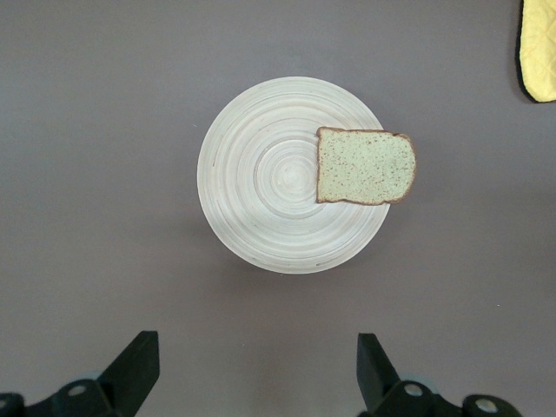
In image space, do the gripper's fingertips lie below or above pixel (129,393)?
above
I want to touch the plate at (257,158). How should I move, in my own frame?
2.6 centimeters left, 11.4 centimeters up, 37.5 centimeters forward
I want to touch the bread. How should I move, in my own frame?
13.4 centimeters right, 10.1 centimeters up, 33.6 centimeters forward
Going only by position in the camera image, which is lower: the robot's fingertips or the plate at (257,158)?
the robot's fingertips
